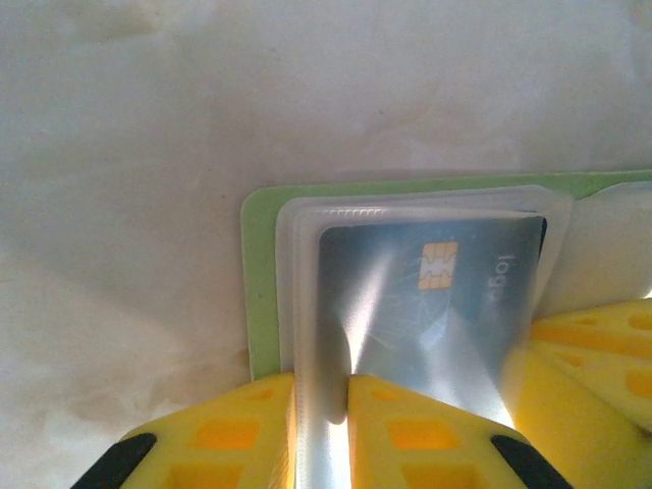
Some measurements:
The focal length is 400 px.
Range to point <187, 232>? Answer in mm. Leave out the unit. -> 78
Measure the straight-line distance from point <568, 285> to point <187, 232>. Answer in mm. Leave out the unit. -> 97
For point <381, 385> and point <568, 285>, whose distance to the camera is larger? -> point <568, 285>
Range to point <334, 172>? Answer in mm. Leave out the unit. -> 81
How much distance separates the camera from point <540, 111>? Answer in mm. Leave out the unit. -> 87
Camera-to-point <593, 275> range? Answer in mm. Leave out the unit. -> 107
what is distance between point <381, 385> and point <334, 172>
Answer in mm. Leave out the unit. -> 45
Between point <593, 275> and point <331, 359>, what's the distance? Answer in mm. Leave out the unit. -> 75
